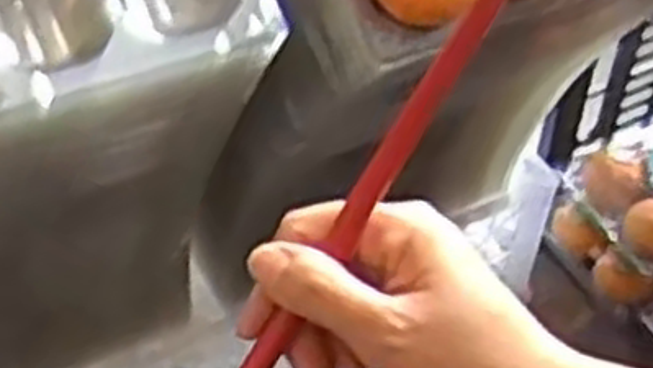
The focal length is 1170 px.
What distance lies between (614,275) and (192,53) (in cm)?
67.8

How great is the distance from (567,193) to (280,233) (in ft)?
2.465

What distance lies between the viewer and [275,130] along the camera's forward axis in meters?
0.703

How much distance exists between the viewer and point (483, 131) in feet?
2.808

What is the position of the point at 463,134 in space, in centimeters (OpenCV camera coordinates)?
(10.1, -3.6, 85.1)

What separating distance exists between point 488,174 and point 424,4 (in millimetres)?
411

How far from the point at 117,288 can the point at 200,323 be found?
15.9 cm

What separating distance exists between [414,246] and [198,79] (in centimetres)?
16.4

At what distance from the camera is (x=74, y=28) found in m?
0.525

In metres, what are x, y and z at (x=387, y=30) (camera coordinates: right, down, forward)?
(0.028, -0.072, 0.542)

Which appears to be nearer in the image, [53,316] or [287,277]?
[287,277]

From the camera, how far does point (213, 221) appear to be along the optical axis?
792 mm

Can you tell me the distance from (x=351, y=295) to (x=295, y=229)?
0.121 feet

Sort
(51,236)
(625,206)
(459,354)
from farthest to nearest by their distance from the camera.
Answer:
(625,206), (51,236), (459,354)

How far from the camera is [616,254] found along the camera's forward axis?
1066 mm

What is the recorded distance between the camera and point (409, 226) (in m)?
0.413

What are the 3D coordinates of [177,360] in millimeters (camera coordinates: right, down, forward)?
(-115, 137, 907)

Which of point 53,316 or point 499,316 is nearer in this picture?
point 499,316

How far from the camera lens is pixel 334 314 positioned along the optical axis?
398 mm

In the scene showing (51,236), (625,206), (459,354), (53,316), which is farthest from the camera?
(625,206)

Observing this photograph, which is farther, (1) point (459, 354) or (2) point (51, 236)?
(2) point (51, 236)

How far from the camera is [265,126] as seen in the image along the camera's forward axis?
70.3cm

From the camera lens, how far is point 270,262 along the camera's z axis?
408 millimetres
